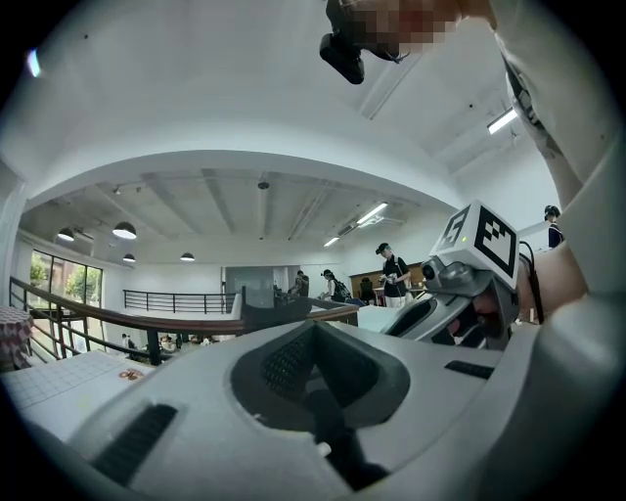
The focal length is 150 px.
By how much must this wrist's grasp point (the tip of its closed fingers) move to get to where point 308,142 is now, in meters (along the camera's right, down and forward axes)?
(-0.055, -1.033, 1.076)

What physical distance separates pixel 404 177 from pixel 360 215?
3231 millimetres

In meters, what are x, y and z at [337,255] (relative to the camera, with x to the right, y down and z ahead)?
(1.175, 0.323, 7.116)

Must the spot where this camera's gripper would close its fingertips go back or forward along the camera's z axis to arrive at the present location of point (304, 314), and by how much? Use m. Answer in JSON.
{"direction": "forward", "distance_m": 0.615}

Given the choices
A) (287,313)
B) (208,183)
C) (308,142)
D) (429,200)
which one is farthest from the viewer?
(208,183)

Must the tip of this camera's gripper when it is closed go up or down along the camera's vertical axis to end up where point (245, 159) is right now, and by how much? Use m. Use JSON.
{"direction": "up", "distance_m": 0.776}

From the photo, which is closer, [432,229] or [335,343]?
[335,343]

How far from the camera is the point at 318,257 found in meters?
6.797

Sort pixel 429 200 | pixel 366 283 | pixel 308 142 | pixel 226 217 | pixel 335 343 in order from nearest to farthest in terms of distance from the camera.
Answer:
1. pixel 335 343
2. pixel 308 142
3. pixel 429 200
4. pixel 226 217
5. pixel 366 283

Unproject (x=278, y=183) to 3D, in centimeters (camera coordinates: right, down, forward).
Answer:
(-87.8, -163.5, 345.2)

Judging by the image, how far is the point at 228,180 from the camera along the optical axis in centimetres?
314.4

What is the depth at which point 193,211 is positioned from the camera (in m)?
3.915

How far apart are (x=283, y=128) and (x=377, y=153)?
1119mm

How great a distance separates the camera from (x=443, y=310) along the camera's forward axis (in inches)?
4.11

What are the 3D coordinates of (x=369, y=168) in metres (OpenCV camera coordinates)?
(0.573, -0.832, 1.370)

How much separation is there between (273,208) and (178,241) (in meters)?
4.430

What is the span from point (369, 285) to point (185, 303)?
751.2cm

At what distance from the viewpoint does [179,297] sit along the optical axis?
461.1 cm

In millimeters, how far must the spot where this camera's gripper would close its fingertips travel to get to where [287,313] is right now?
675

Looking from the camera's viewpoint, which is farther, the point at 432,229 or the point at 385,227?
the point at 385,227

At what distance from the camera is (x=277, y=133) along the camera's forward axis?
1103mm

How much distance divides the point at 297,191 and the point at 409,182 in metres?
2.852

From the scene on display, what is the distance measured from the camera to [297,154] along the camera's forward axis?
3.617 ft

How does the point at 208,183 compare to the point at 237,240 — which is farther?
the point at 237,240

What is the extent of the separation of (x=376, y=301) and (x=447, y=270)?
6157 millimetres

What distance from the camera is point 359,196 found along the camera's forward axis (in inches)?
158.97

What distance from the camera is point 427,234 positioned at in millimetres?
3814
